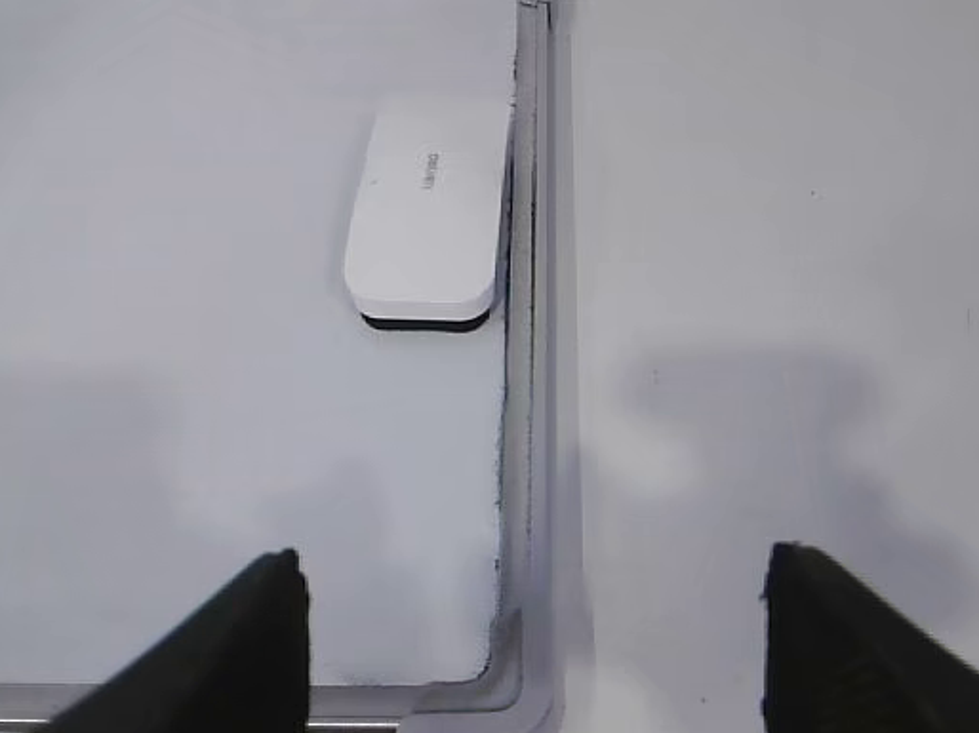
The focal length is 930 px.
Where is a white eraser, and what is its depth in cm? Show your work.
Location: (429, 202)
Edge pixels: (355, 204), (499, 217)
Apparent size = √((499 − 355)² + (217 − 204)²) = 145 px
Physical size ≈ 6.0 cm
Depth = focal length × physical size ÷ apparent size = 930 × 6.0 ÷ 145 = 38.5 cm
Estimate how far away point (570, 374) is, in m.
0.38
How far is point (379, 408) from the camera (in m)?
0.36
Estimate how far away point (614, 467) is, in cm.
35.3
